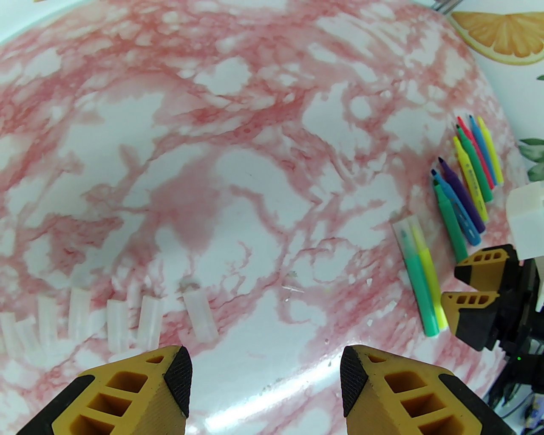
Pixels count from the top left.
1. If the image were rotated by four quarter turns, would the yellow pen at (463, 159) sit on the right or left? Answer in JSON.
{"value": "right"}
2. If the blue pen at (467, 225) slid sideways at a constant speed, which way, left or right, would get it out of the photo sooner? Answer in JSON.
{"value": "right"}
